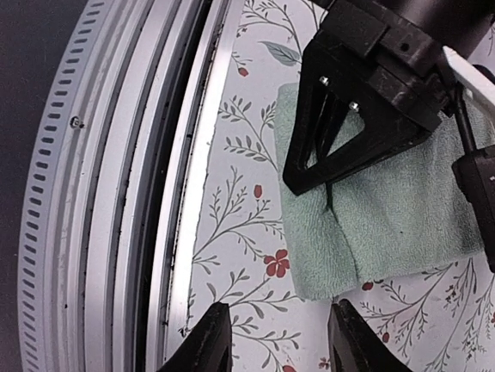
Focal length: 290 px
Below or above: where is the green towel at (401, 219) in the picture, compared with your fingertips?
above
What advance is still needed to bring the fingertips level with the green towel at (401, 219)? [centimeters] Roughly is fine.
8
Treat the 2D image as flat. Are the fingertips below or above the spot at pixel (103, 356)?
above
